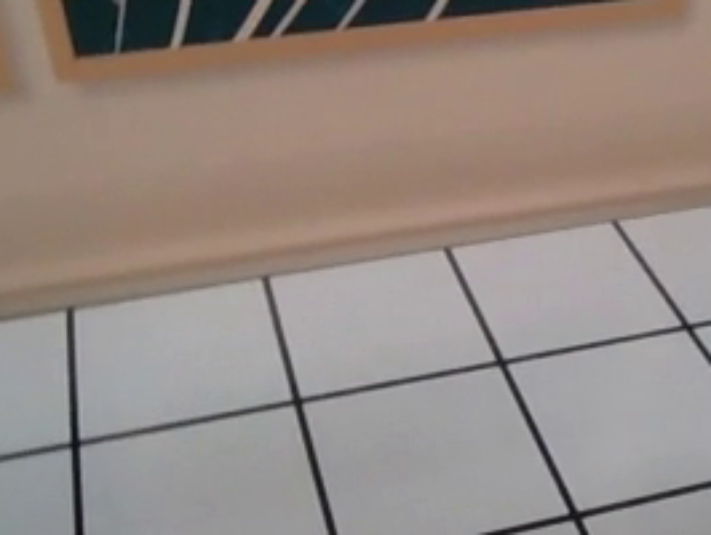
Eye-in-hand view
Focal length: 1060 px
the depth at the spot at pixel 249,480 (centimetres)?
Estimated at 45.9 centimetres.
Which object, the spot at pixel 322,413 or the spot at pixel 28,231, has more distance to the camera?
My answer is the spot at pixel 28,231.
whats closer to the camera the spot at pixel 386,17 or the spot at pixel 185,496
The spot at pixel 185,496 is in front.
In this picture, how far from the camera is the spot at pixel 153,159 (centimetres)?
Roughly 57.4 centimetres.
